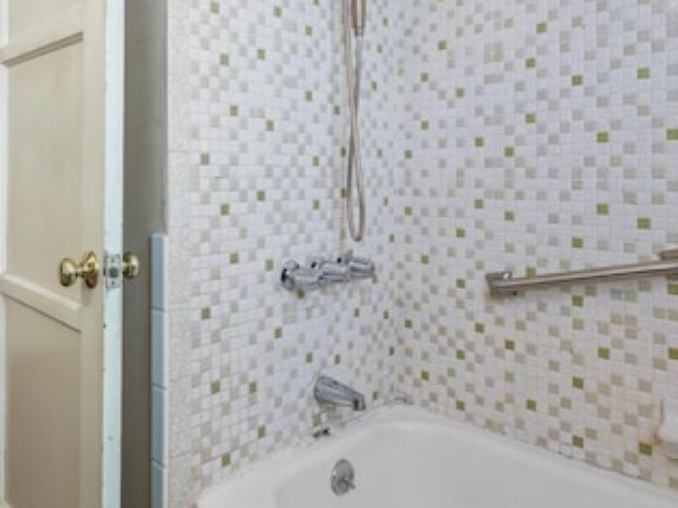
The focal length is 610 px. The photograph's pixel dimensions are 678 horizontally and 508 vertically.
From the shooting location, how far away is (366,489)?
1.58m

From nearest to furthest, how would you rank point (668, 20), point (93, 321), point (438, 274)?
point (93, 321), point (668, 20), point (438, 274)

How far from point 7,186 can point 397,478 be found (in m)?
1.22

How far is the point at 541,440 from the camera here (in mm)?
1564

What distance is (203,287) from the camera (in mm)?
1288

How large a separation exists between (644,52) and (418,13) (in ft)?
1.92

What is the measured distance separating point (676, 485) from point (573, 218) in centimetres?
57

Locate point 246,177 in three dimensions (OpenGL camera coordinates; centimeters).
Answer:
(-21, 17, -134)

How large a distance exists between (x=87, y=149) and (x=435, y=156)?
935 millimetres

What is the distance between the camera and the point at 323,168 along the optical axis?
1522 mm

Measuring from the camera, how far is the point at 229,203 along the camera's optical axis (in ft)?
4.30

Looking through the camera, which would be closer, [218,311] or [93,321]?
[93,321]

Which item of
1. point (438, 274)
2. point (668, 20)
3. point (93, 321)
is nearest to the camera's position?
point (93, 321)

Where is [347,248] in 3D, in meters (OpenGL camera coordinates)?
(0.02, 0.02, -1.63)

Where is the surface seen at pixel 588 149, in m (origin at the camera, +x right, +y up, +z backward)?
(0.55, 0.24, -1.41)

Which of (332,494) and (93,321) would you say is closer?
(93,321)

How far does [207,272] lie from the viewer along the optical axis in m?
1.29

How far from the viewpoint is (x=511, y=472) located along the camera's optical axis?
154cm

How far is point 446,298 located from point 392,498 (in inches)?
20.3

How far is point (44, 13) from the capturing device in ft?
4.04

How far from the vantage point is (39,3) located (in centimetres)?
125

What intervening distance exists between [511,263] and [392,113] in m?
0.52

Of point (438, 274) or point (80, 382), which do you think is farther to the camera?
point (438, 274)
